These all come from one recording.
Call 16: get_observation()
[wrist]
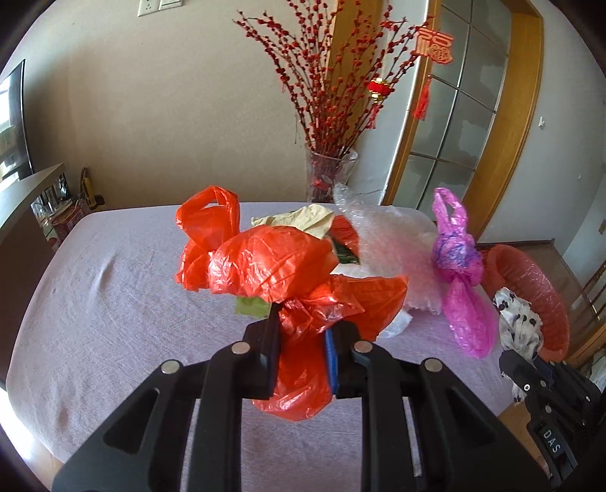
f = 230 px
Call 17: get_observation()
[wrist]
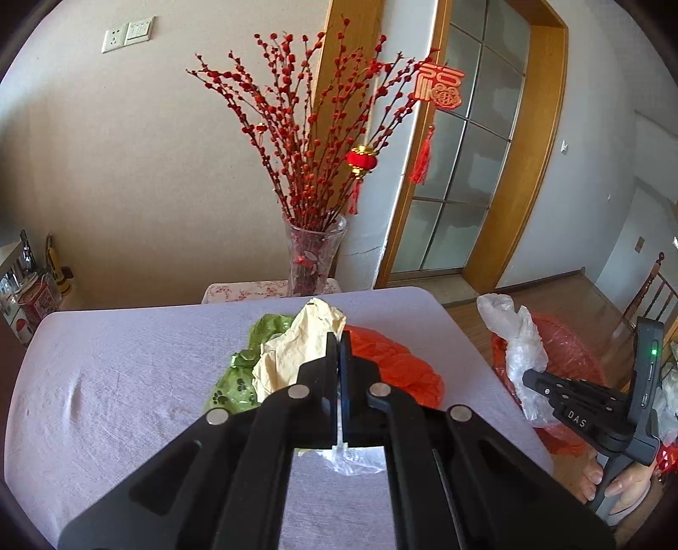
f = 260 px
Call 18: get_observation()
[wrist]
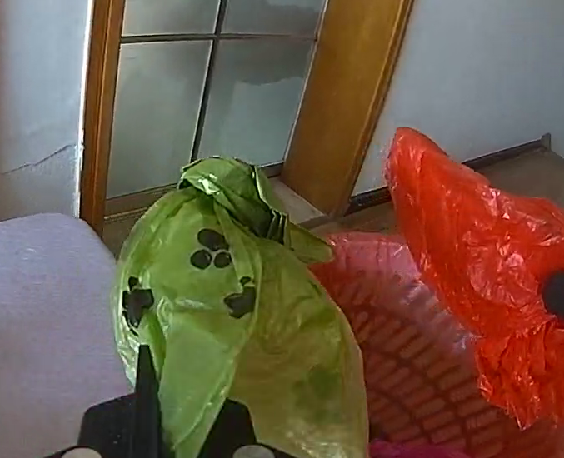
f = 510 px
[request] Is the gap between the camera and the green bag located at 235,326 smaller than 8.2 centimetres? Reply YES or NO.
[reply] NO
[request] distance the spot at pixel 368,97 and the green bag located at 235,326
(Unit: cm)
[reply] 158.6 centimetres
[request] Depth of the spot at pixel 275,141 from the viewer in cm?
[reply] 186.9 centimetres
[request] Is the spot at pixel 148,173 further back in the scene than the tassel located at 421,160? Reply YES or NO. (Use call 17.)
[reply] YES
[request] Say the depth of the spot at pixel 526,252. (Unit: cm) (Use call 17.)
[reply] 152.8 centimetres
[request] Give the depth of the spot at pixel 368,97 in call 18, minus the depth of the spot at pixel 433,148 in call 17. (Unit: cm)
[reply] 44.0 centimetres
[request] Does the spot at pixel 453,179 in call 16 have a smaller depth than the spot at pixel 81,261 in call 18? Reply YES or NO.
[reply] NO
